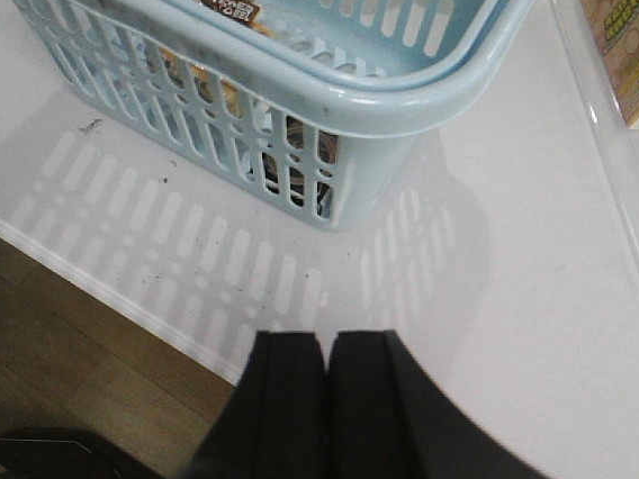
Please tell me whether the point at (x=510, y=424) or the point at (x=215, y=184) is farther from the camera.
I'd go with the point at (x=215, y=184).
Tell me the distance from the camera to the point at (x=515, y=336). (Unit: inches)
14.6 inches or so.
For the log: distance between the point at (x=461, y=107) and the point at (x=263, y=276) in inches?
7.6 inches
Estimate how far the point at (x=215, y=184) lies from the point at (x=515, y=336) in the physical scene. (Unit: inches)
Somewhere around 9.2 inches.
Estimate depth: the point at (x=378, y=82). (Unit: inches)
Somewhere near 8.4 inches.
